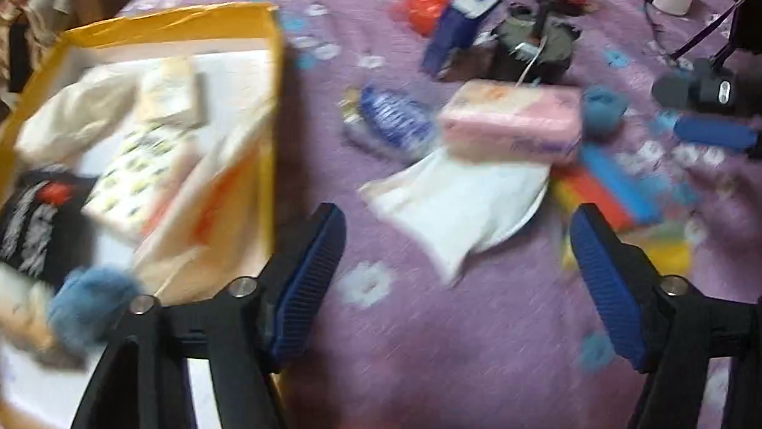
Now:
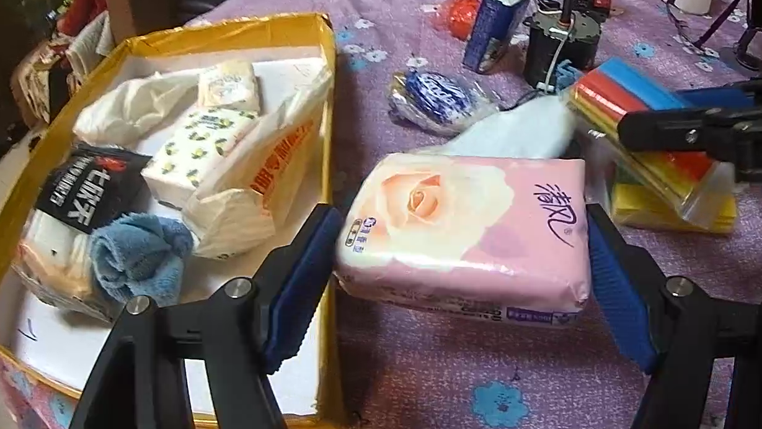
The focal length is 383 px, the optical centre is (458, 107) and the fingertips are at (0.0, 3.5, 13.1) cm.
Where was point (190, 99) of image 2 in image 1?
[133, 100]
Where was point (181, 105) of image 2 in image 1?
[124, 108]
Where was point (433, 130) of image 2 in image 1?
[384, 154]
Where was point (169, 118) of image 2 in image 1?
[113, 124]
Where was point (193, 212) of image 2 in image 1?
[135, 267]
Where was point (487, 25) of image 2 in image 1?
[450, 33]
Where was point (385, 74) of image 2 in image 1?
[336, 76]
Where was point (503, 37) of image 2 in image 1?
[466, 45]
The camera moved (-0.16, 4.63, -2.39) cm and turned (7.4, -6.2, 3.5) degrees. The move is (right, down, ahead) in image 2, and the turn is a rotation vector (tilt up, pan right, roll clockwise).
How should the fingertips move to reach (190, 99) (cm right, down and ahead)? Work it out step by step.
Same point in image 1: (133, 100)
Lens distortion: too large to triangulate
Depth ≈ 26.2 cm
Right of the camera ≈ -22.3 cm
Down from the camera ≈ -0.7 cm
From the fingertips = (right, down, depth) - fingertips = (-22.3, -0.7, 26.2) - (0.0, 3.5, 13.1) = (-22.3, -4.2, 13.1) cm
Between the fingers? no
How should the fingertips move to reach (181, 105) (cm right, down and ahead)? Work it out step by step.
Same point in image 1: (124, 108)
Lens distortion: too large to triangulate
Depth ≈ 25.4 cm
Right of the camera ≈ -22.7 cm
Down from the camera ≈ -0.1 cm
From the fingertips = (right, down, depth) - fingertips = (-22.7, -0.1, 25.4) - (0.0, 3.5, 13.1) = (-22.7, -3.6, 12.3) cm
Between the fingers? no
